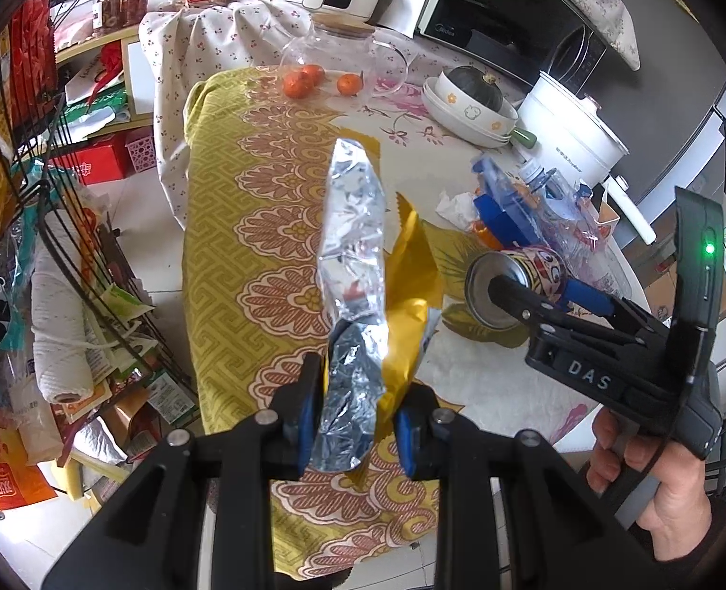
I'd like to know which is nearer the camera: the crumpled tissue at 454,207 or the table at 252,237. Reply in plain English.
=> The table, it seems.
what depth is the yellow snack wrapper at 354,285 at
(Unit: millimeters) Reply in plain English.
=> Approximately 87 mm.
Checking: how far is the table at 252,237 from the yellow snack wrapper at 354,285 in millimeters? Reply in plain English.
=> About 146 mm apart.
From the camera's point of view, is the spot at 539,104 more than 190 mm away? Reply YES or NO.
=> YES
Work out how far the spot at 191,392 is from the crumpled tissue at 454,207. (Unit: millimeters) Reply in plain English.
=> Best guess: 381 mm.
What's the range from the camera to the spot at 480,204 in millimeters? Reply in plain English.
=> Approximately 216 mm.
